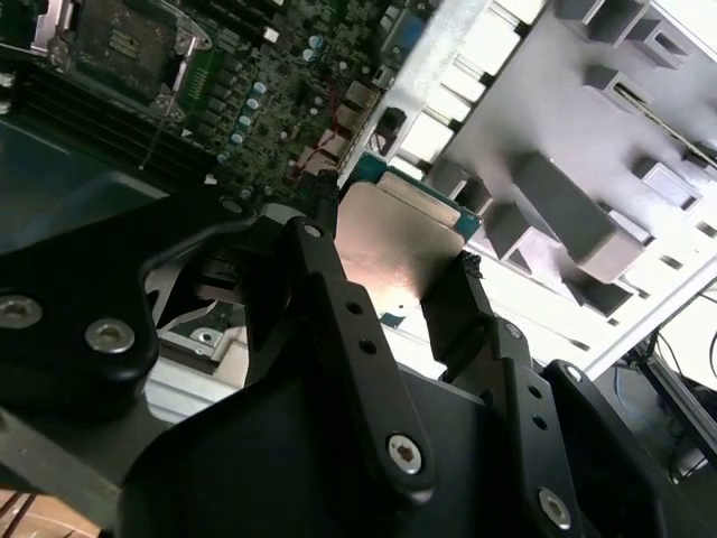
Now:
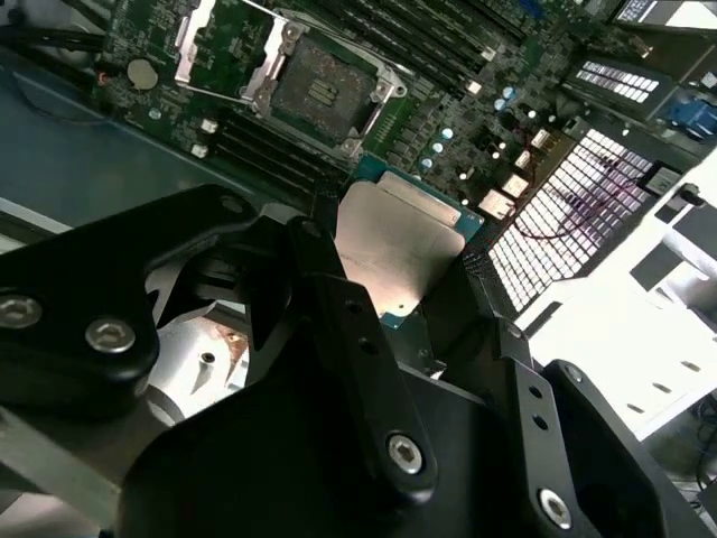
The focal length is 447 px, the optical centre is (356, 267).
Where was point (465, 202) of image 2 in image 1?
[292, 163]
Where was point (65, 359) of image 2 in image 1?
on the gripper
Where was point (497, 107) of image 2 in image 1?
[306, 57]
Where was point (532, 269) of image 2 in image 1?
hidden
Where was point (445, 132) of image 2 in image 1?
[256, 87]
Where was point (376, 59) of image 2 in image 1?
[173, 8]
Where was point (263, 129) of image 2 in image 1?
[72, 85]
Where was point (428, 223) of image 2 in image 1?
moved
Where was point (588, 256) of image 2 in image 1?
hidden
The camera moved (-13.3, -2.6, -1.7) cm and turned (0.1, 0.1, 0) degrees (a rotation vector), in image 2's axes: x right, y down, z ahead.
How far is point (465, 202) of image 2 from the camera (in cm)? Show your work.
Same point in image 1: (292, 163)
Lens distortion: small
With the camera's turn undone = (292, 163) rotated by (-0.1, -0.1, 0) degrees = (291, 164)
Disparity in x = 291 - 465 = -174 px
Pixels from centre = 291 - 356 = -65 px
Depth = (focal length * move right - pixels from centre * move ahead) / disparity = (447 * (-13.3) - (-65) * (-1.7)) / (-174) = (-5945.1 - 110.5) / (-174) = -6055.6 / (-174) = 34.8 cm
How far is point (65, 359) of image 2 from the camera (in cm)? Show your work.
Same point in image 1: it moves with the camera, so can't triangulate
Depth ≈ 5.7 cm
